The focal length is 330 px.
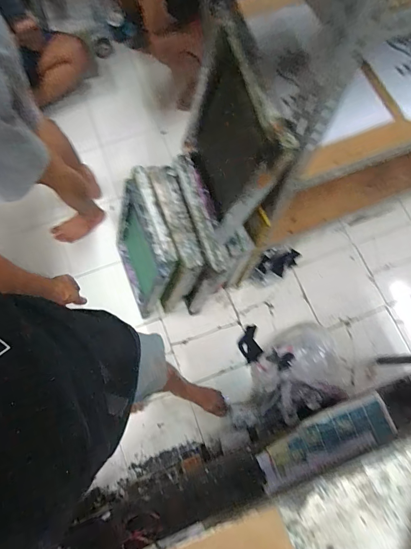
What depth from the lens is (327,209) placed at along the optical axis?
1.06 meters

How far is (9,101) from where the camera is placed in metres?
0.76

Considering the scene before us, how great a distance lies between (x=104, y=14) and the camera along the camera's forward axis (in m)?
1.62

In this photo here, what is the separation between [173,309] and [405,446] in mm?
959

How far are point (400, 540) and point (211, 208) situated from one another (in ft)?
2.71

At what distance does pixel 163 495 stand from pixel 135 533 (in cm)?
9.3

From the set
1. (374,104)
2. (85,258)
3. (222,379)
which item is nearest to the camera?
(374,104)

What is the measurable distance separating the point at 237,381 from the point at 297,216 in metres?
0.67

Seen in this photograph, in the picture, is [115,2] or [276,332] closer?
[276,332]

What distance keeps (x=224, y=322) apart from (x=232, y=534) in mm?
885

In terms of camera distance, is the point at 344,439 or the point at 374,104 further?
the point at 344,439

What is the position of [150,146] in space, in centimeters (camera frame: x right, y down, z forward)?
(-26.6, -61.8, 160.6)

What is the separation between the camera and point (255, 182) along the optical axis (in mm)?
690

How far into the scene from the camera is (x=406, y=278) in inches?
54.41

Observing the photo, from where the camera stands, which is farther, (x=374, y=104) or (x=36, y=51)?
(x=36, y=51)

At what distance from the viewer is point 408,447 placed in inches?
20.71

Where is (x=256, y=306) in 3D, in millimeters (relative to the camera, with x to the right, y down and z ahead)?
(214, 137, 1397)

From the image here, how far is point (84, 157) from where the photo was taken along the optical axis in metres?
1.55

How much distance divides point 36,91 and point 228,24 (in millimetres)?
1181

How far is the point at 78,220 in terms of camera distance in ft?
4.70

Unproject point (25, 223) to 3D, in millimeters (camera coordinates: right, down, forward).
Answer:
(-802, -226, 1477)

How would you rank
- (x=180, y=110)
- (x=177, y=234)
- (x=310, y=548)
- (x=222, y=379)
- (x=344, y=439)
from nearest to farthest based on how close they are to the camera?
(x=310, y=548) → (x=344, y=439) → (x=177, y=234) → (x=222, y=379) → (x=180, y=110)

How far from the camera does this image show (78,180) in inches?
44.65
